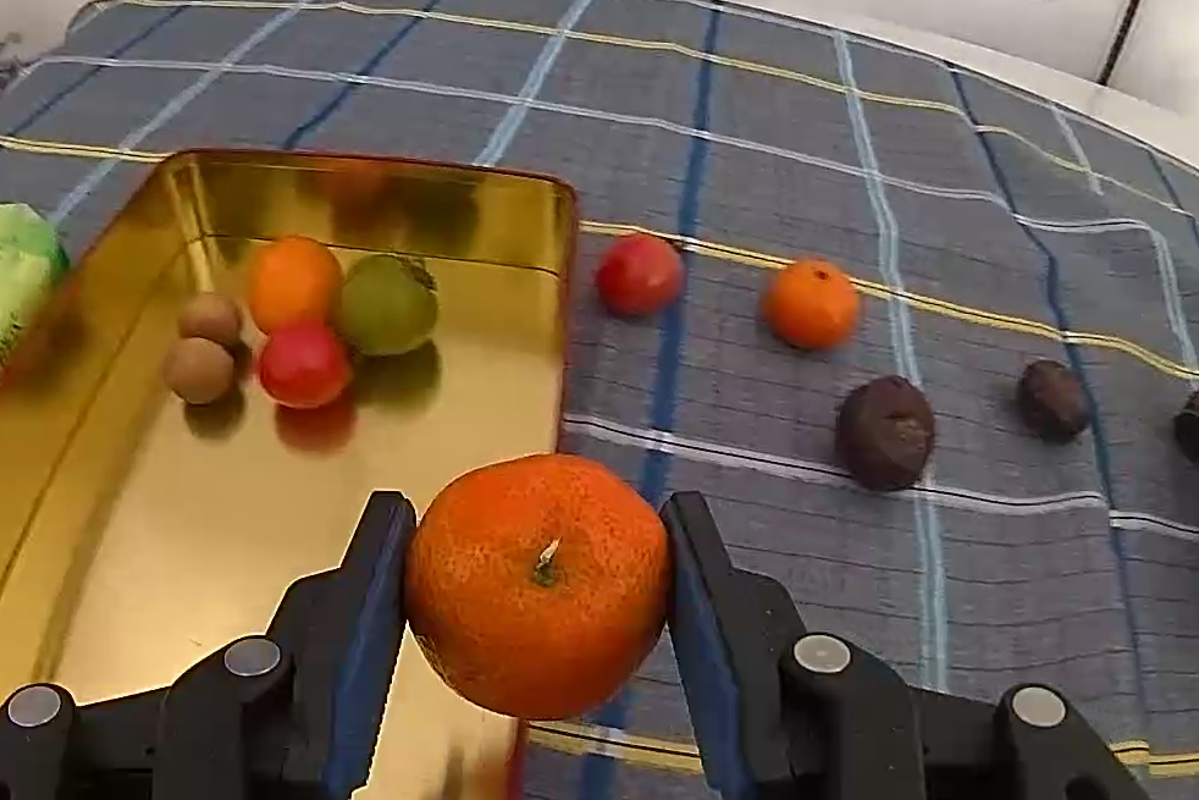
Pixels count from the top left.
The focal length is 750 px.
<question>one word, left or right: which side of the red tomato at pixel (641, 276) is the green fruit at pixel (383, 314) on in the picture?</question>
<answer>left</answer>
<question>Quick one: the red tomato at pixel (641, 276) wider than 5.4 centimeters? Return a boolean.</question>
<answer>false</answer>
<question>Estimate the width of the green fruit at pixel (383, 314): is it below 2 centimeters? Return a boolean.</question>
<answer>false</answer>
